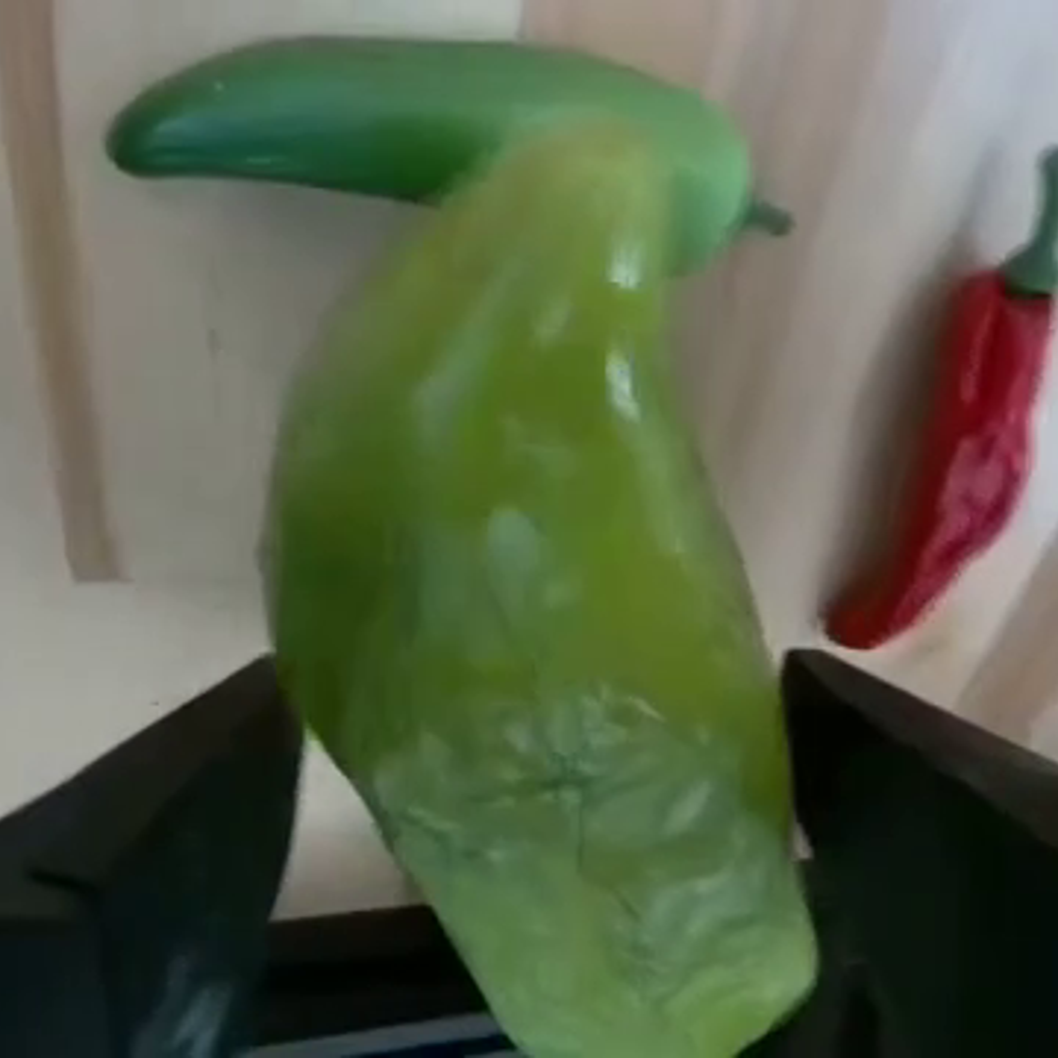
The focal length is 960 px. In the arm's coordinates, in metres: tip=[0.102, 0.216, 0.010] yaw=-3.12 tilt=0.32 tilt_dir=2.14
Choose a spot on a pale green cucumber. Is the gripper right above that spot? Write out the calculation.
Pale green cucumber: at (527, 615)
Going straight down, the gripper lands at: (545, 695)
Error right in the image ≈ -0.009 m
Error up in the image ≈ 0.033 m
Image right, in the arm's axes = (cos(yaw), sin(yaw)) = (cos(-3.12), sin(-3.12)) = (-1.000, -0.022)
Image up, in the arm's axes = (-sin(yaw), cos(yaw)) = (0.022, -1.000)
Move = error right * image right + error up * image up = -0.009 * (-1.000, -0.022) + 0.033 * (0.022, -1.000) = (0.010, -0.033) m
Target = tip + move = (0.102, 0.216) + (0.010, -0.033) = (0.112, 0.183) m
Distance to move = sqrt(0.010^2 + (-0.033)^2) = 0.034 m
Lined up (within 0.02 m)? 0.034 >= 0.02, so no
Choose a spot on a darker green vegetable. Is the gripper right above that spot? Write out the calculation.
Darker green vegetable: at (380, 110)
Going straight down, the gripper lands at: (545, 695)
Error right in the image ≈ -0.016 m
Error up in the image ≈ 0.061 m
Image right, in the arm's axes = (cos(yaw), sin(yaw)) = (cos(-3.12), sin(-3.12)) = (-1.000, -0.022)
Image up, in the arm's axes = (-sin(yaw), cos(yaw)) = (0.022, -1.000)
Move = error right * image right + error up * image up = -0.016 * (-1.000, -0.022) + 0.061 * (0.022, -1.000) = (0.017, -0.061) m
Target = tip + move = (0.102, 0.216) + (0.017, -0.061) = (0.119, 0.155) m
Distance to move = sqrt(0.017^2 + (-0.061)^2) = 0.063 m
Lined up (within 0.02 m)? 0.063 >= 0.02, so no
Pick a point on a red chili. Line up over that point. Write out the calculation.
Red chili: at (968, 442)
Going straight down, the gripper lands at: (545, 695)
Error right in the image ≈ 0.050 m
Error up in the image ≈ 0.025 m
Image right, in the arm's axes = (cos(yaw), sin(yaw)) = (cos(-3.12), sin(-3.12)) = (-1.000, -0.022)
Image up, in the arm's axes = (-sin(yaw), cos(yaw)) = (0.022, -1.000)
Move = error right * image right + error up * image up = 0.050 * (-1.000, -0.022) + 0.025 * (0.022, -1.000) = (-0.049, -0.026) m
Target = tip + move = (0.102, 0.216) + (-0.049, -0.026) = (0.053, 0.190) m
Distance to move = sqrt((-0.049)^2 + (-0.026)^2) = 0.055 m
Lined up already (within 0.02 m)? 0.055 >= 0.02, so no
